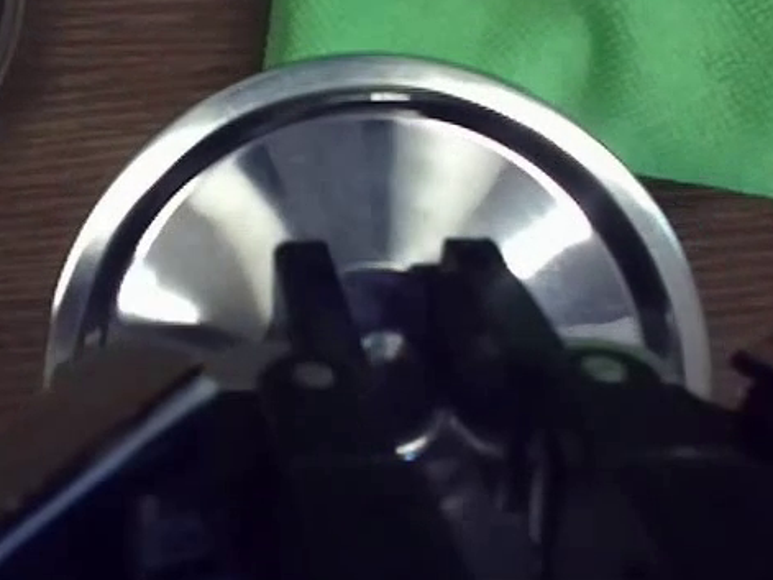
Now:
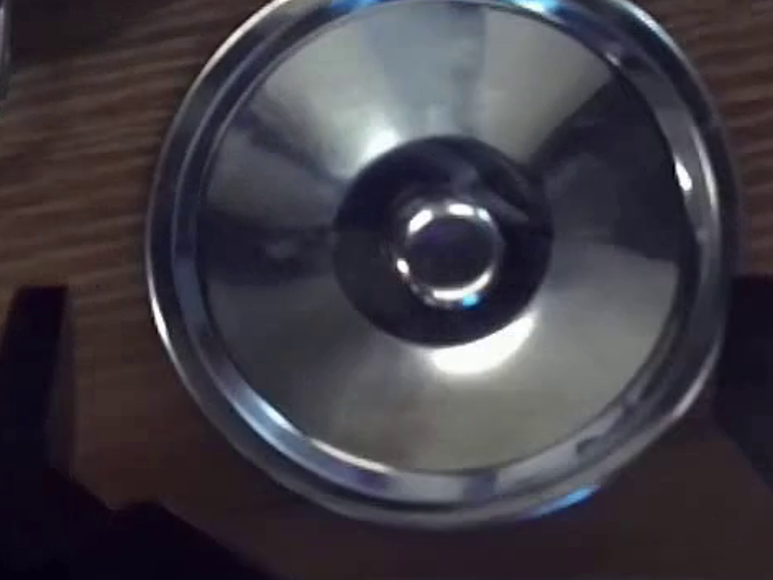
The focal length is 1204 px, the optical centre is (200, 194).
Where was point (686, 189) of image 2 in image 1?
hidden
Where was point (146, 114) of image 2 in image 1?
out of view
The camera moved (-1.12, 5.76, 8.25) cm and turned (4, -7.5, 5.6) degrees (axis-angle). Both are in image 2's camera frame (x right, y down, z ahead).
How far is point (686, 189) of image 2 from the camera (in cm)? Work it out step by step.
Same point in image 1: hidden, so can't triangulate
Depth ≈ 19.9 cm
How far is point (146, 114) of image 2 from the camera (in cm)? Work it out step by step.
Same point in image 1: out of view, so can't triangulate
Depth ≈ 21.1 cm
